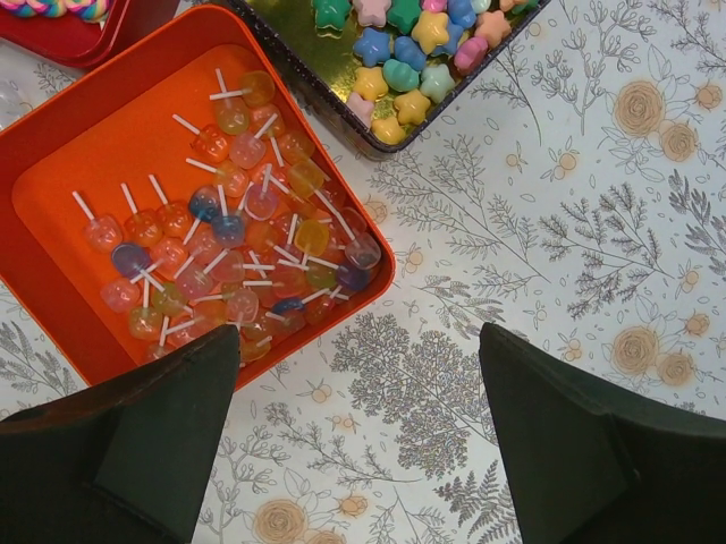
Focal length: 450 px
> Is the orange tray @ 107,133 to your left, gripper-wise?
[A] No
[B] Yes
[B] Yes
> Operator check: the red tray @ 66,40 left or right of TCP?
[A] left
[B] right
[A] left
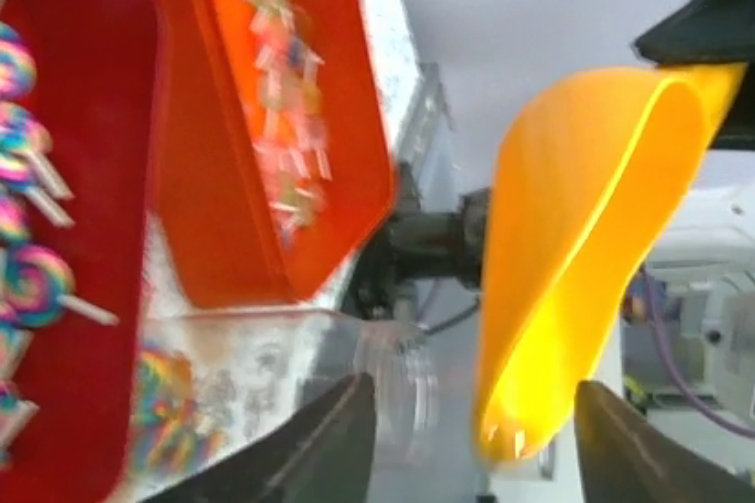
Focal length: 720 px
> Is the yellow scoop @ 600,156 to your left, gripper-wise?
[A] No
[B] Yes
[A] No
> Operator check: the orange tray @ 234,260 left or right of TCP?
[A] left
[B] right
[A] left
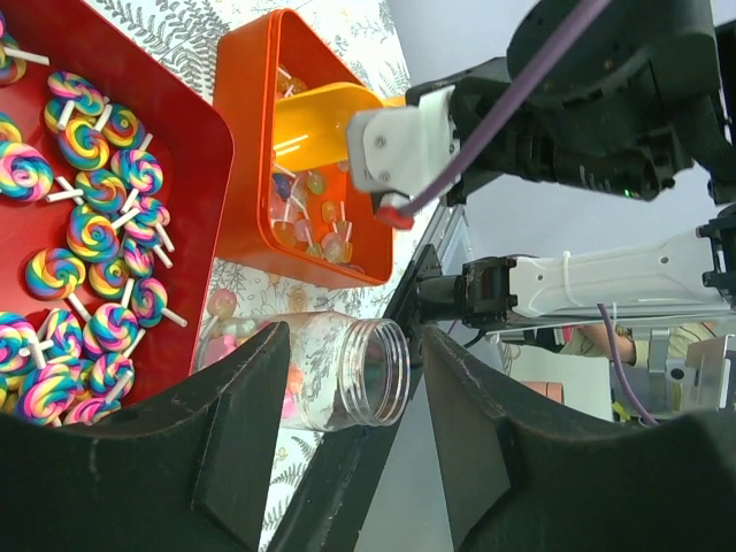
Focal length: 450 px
> Is the yellow scoop @ 311,120 to your left, gripper-wise?
[A] Yes
[B] No
[A] Yes
> Operator check: the red tray @ 64,31 left or right of TCP?
[A] left
[B] right
[A] left
